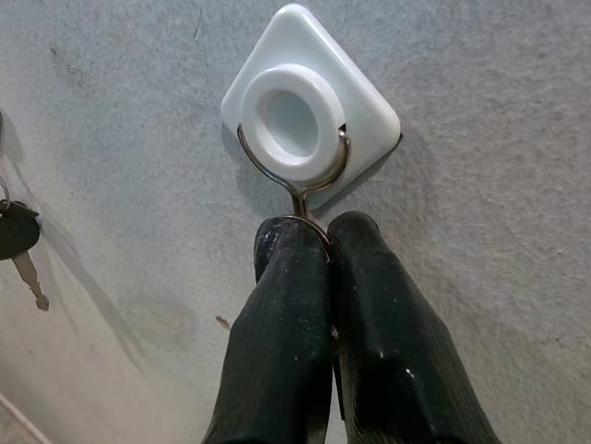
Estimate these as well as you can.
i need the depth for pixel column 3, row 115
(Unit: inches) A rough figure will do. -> Pixel column 3, row 115 has a depth from the camera of 8 inches.
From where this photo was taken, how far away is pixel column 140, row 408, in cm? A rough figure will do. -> Pixel column 140, row 408 is at a depth of 33 centimeters.
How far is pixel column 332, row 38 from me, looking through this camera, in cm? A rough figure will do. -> From the lens, pixel column 332, row 38 is about 8 centimeters away.
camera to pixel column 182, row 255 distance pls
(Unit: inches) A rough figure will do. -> Pixel column 182, row 255 has a depth from the camera of 7 inches.
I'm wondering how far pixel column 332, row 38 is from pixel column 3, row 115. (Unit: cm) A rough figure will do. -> As the crow flies, pixel column 3, row 115 to pixel column 332, row 38 is 20 centimeters.
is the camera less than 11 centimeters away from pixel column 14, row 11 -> no
